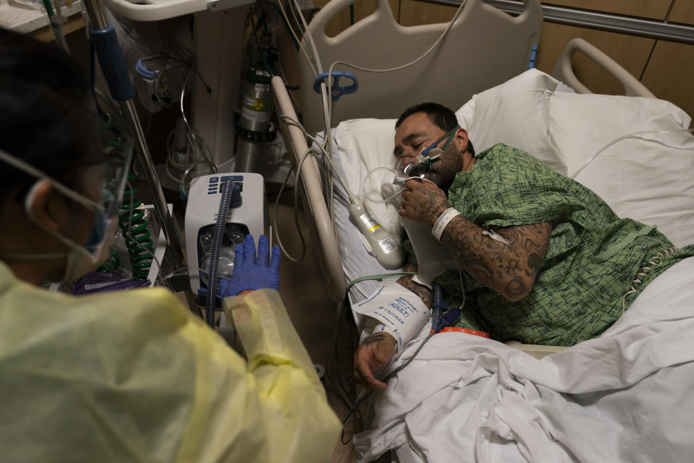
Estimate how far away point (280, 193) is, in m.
1.377
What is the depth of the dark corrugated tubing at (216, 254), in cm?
103.6
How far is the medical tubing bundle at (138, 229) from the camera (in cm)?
123.4
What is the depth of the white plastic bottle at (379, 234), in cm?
150.9
